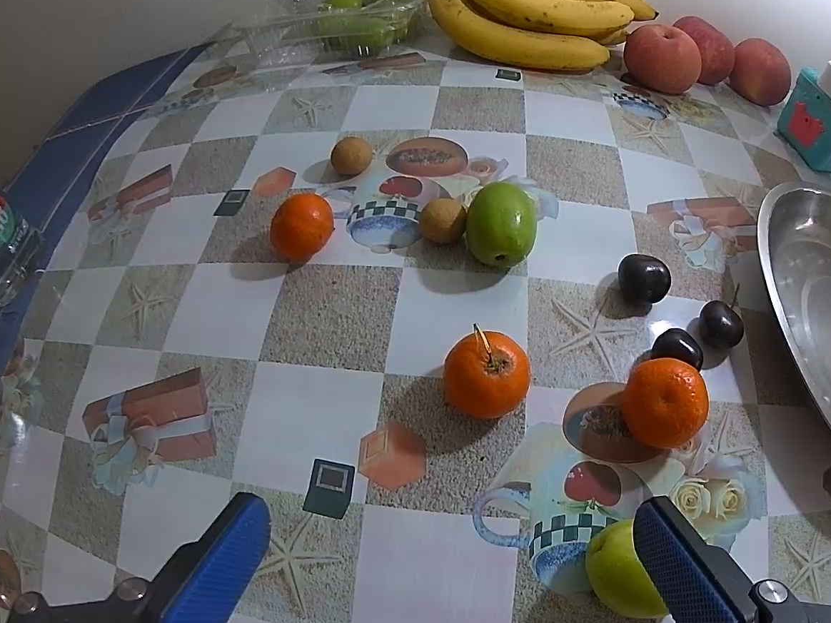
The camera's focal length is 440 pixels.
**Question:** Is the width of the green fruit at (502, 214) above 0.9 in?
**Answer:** Yes.

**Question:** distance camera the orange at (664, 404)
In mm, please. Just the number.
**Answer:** 165

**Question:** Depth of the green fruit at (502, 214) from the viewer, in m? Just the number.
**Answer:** 0.20

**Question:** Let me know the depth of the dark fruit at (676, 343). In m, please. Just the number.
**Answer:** 0.19

